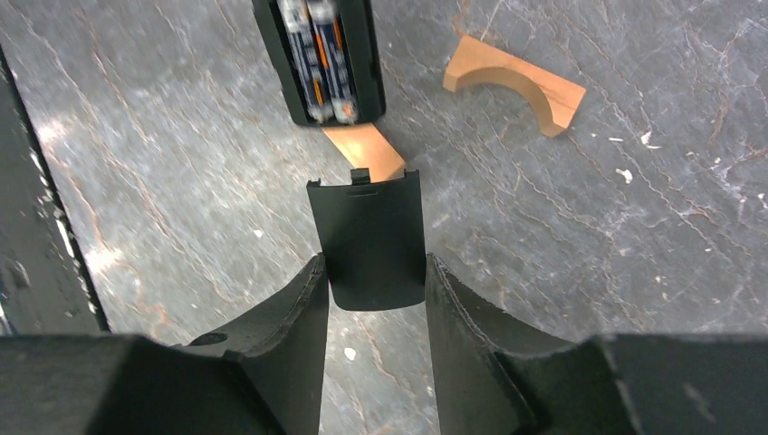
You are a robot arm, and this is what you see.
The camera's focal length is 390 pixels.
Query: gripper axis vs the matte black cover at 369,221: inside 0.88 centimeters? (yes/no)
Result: No.
